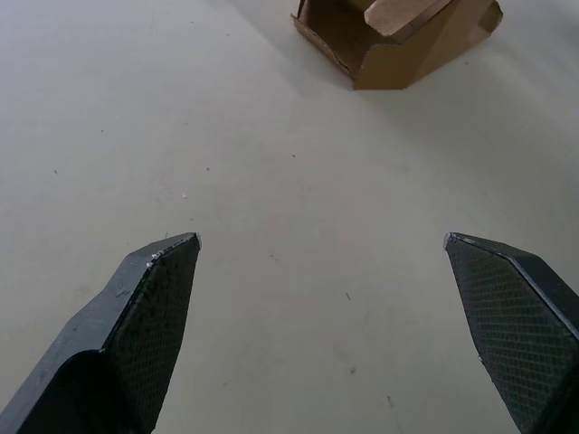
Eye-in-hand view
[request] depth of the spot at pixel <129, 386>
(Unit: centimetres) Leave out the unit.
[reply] 6.1
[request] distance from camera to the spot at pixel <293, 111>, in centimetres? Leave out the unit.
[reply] 21.0
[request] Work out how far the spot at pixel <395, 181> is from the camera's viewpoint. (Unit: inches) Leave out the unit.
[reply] 7.8
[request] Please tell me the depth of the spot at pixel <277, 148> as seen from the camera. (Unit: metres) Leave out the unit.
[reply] 0.190
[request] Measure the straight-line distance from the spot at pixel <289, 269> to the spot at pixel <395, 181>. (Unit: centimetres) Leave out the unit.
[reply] 8.5
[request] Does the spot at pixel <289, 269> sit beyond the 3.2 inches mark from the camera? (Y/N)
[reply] Y
